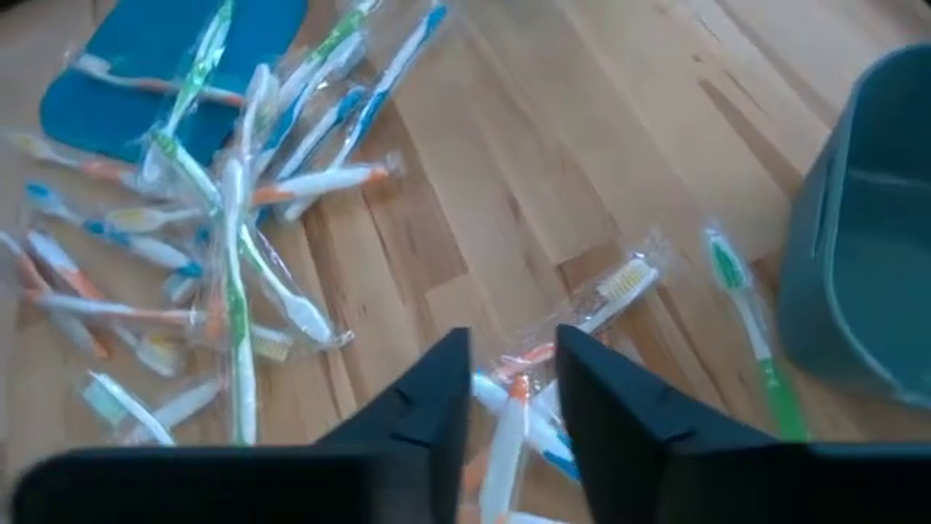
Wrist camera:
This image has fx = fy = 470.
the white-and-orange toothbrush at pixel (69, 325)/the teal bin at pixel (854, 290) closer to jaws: teal bin
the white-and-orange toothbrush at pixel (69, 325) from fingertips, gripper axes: left 10.9 inches; down 3.5 inches; forward 6.8 inches
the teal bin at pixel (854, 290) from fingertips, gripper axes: right 7.1 inches; down 1.6 inches; forward 4.7 inches
